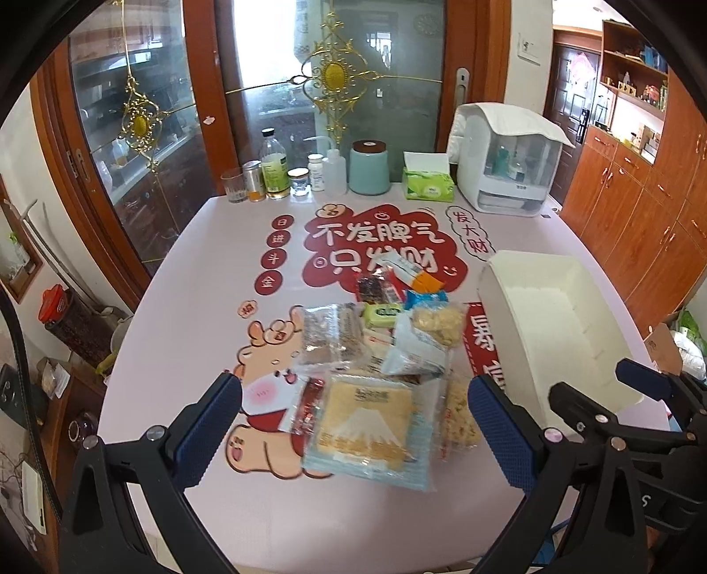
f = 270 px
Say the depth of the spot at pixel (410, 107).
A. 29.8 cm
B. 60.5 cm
B. 60.5 cm
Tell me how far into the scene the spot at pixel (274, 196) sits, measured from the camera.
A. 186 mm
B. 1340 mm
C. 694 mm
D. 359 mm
C. 694 mm
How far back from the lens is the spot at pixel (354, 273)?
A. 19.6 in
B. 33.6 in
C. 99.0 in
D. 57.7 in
A. 19.6 in
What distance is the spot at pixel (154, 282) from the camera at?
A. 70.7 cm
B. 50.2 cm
B. 50.2 cm
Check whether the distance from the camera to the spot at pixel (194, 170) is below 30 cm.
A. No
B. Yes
A. No
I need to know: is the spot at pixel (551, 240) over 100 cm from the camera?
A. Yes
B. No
B. No
